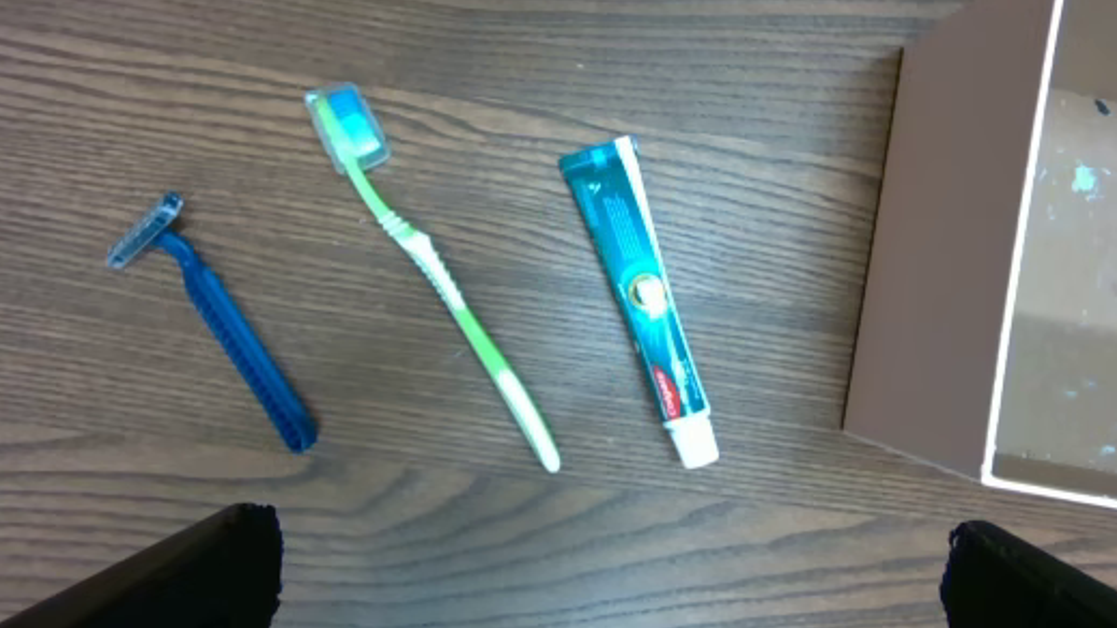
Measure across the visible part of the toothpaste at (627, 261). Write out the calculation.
Actual span ≈ 14.3 cm
Endpoints: (595, 146), (684, 465)
Span in pixels = √((684 − 595)² + (465 − 146)²) = 331 px
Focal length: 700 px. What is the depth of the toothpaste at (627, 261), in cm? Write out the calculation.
Distance = focal length × actual span ÷ span in pixels = 700 × 14.3 ÷ 331 = 30.2 cm
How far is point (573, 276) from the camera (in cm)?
30.9
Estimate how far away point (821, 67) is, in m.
0.325
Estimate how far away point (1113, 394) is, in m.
0.337
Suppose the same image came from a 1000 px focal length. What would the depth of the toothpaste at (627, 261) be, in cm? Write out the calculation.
Distance = focal length × actual span ÷ span in pixels = 1000 × 14.3 ÷ 331 = 43.2 cm
